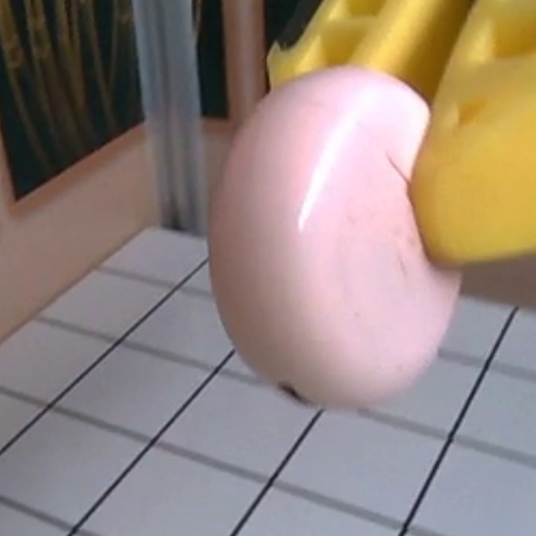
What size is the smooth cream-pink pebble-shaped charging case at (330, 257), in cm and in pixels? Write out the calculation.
Actual span ≈ 4.5 cm
Edges: (298, 78), (357, 408)
Span in pixels = √((357 - 298)² + (408 - 78)²) = 335 px
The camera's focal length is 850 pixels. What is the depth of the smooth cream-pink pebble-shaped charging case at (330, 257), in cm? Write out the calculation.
Depth = focal length · actual span / span in pixels = 850 · 4.5 / 335 = 11.4 cm
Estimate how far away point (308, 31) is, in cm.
15.1
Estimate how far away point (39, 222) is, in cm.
78.0
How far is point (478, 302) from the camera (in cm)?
77.8
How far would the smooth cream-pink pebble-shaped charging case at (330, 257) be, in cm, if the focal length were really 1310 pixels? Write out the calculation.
Depth = focal length · actual span / span in pixels = 1310 · 4.5 / 335 = 17.6 cm
